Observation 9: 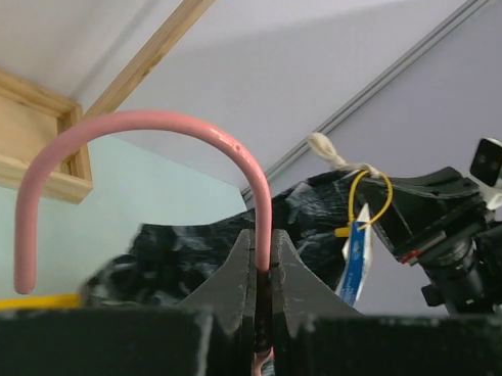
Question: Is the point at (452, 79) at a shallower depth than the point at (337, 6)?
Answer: nope

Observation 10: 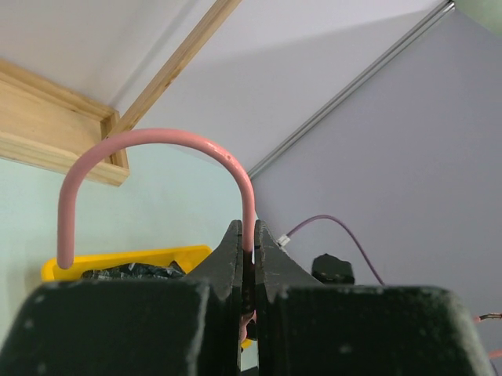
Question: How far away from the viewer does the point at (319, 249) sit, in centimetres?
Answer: approximately 109.8 centimetres

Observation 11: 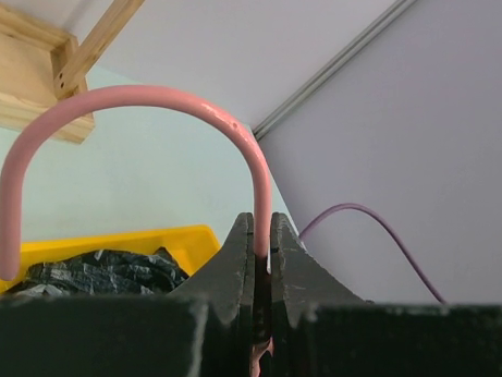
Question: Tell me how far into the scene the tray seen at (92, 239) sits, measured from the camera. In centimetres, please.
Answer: approximately 57.2 centimetres

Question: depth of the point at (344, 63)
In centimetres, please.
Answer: approximately 117.5 centimetres

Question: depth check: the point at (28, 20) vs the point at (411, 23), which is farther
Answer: the point at (411, 23)

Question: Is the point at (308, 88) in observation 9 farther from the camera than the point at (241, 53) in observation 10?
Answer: yep

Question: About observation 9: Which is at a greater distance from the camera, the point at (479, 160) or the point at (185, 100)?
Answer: the point at (185, 100)

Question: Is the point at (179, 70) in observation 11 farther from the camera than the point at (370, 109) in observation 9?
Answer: nope

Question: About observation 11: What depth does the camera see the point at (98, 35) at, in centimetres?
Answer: approximately 69.7 centimetres

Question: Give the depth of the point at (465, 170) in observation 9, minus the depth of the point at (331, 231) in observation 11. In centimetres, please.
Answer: -16.3 centimetres

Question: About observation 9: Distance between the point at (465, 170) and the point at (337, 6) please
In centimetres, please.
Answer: approximately 51.3 centimetres

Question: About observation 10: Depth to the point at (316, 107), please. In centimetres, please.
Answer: approximately 116.5 centimetres

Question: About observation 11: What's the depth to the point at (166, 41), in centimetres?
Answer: approximately 92.1 centimetres

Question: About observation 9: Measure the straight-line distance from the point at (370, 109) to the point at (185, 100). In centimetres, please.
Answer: approximately 55.1 centimetres

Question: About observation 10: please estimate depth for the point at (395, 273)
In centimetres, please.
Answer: approximately 94.2 centimetres

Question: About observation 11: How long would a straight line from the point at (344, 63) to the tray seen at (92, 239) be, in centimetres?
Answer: approximately 87.4 centimetres

